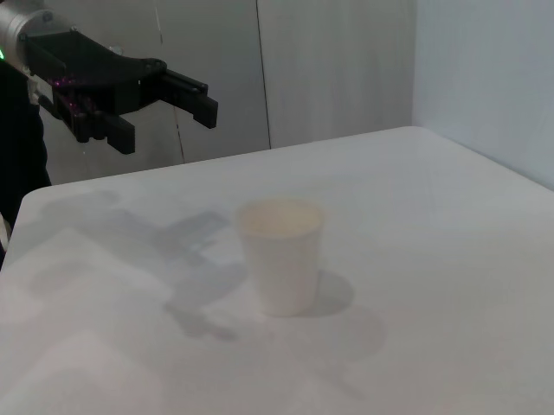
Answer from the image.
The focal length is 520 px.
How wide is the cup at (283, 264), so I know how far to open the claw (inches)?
around 2.3 inches
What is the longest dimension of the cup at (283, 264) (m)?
around 0.098 metres
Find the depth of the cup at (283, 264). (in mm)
around 400 millimetres
